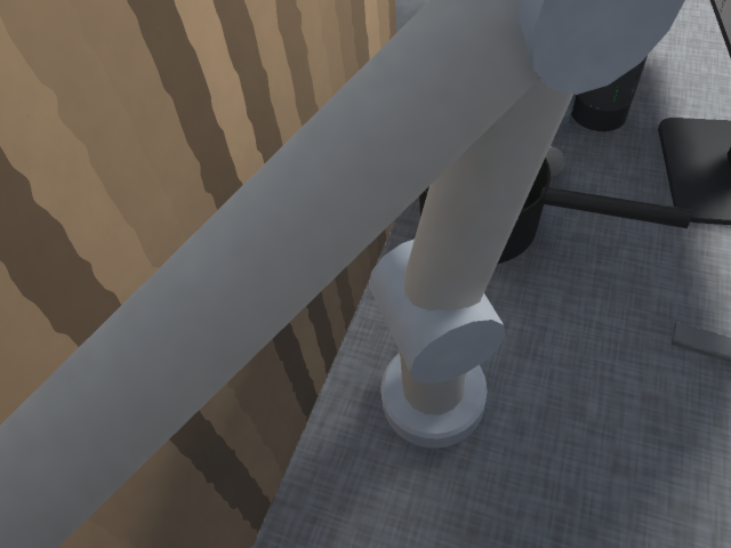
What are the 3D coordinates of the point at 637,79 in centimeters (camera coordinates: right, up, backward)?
(40.6, 29.0, -84.4)

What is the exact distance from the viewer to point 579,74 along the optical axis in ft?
0.964

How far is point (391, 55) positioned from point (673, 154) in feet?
2.392

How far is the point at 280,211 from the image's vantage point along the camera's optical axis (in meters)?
0.284

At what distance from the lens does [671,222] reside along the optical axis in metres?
0.645

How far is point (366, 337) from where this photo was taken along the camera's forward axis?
722mm

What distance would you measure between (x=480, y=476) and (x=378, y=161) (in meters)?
0.438

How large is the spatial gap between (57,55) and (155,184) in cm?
21.2

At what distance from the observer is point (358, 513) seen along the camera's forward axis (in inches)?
23.59

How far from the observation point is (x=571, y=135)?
0.909m

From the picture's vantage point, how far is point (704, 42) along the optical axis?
1.028 meters

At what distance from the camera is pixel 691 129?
0.880 m

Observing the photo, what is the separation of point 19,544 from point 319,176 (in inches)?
9.39

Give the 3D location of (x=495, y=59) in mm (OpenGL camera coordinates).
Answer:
(62, 102, -275)

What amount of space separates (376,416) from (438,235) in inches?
12.23

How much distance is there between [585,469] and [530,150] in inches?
15.79

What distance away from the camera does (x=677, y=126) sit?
2.911ft

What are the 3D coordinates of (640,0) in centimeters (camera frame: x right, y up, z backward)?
(13.1, 13.1, -27.1)
